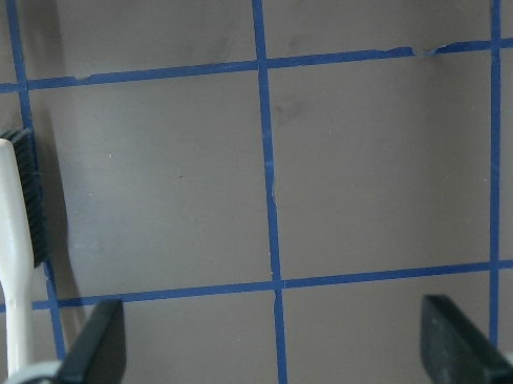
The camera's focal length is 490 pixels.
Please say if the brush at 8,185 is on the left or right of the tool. left
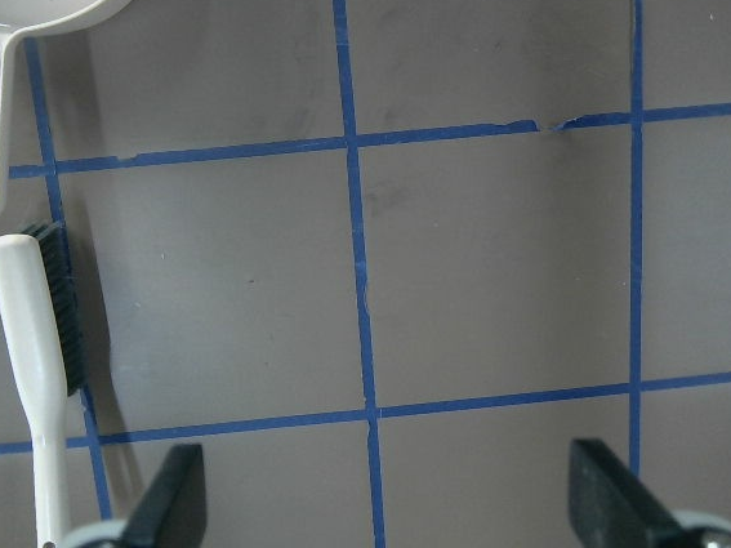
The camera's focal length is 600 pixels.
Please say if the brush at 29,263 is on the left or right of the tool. left
